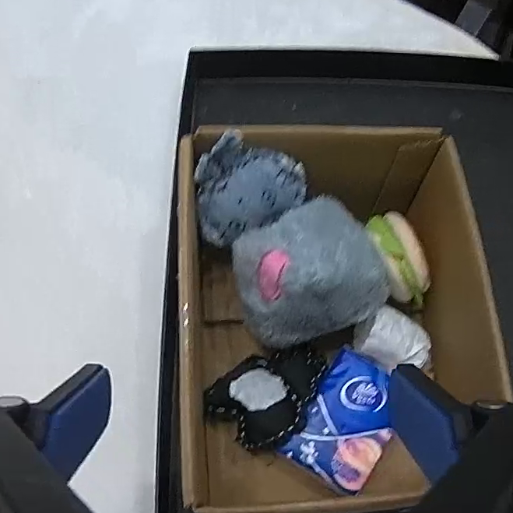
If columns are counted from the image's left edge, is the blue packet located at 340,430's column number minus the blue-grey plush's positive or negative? positive
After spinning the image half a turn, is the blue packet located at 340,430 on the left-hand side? yes
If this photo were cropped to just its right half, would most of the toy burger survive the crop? yes
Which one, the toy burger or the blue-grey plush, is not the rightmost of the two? the blue-grey plush
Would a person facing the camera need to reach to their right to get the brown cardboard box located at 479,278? no
